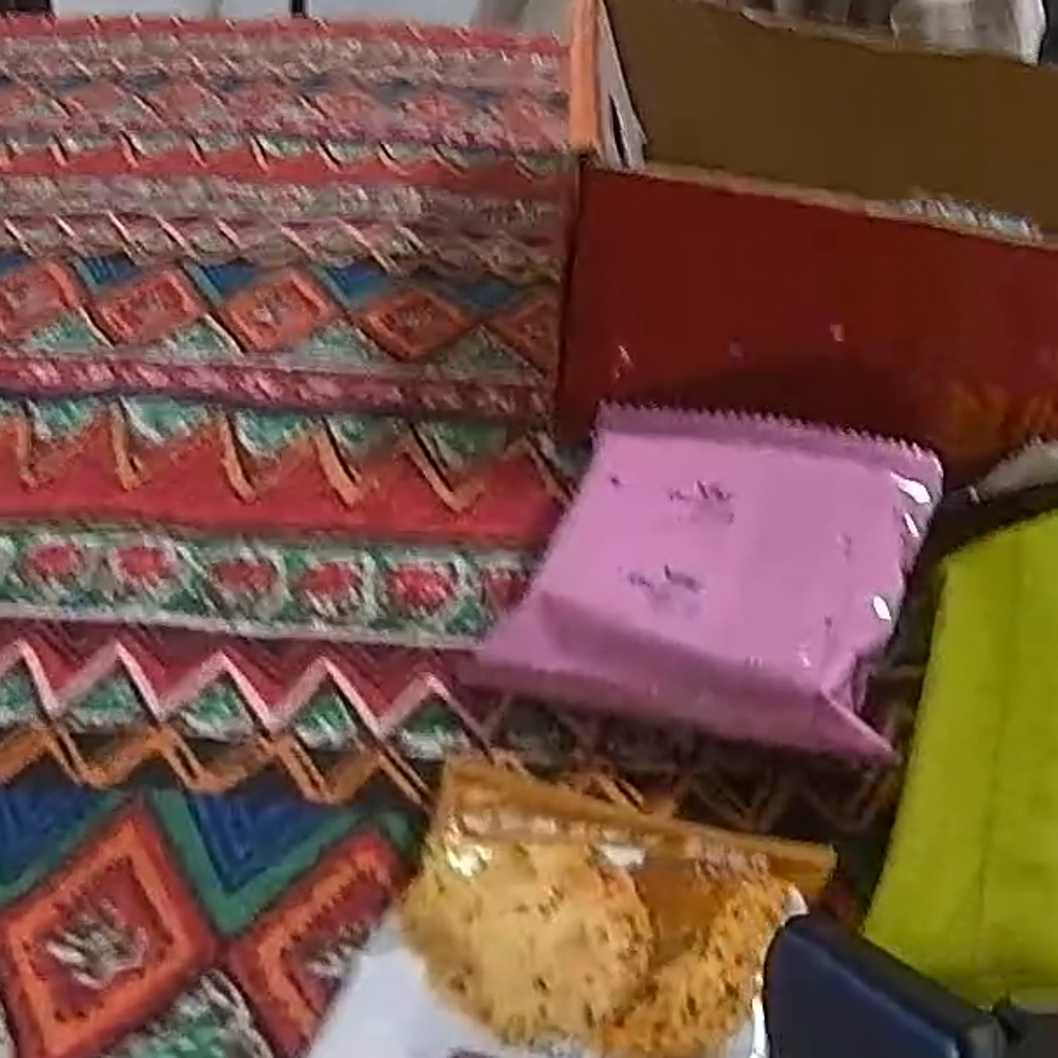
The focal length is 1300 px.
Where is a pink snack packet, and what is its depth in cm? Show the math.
Location: (716, 582)
Edges: (553, 538), (899, 606)
Span in the image = sqrt((899 - 553)^2 + (606 - 538)^2) = 353 px
True span ≈ 6.5 cm
Distance from the camera = focal length * true span / span in the image = 1300 * 6.5 / 353 = 23.9 cm
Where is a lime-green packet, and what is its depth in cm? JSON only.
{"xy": [1025, 857], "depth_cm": 15.7}
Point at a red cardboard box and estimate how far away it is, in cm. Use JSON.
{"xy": [746, 261], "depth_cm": 26.1}
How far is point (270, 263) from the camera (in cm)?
37.7
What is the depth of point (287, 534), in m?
0.267
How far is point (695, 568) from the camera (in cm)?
23.0
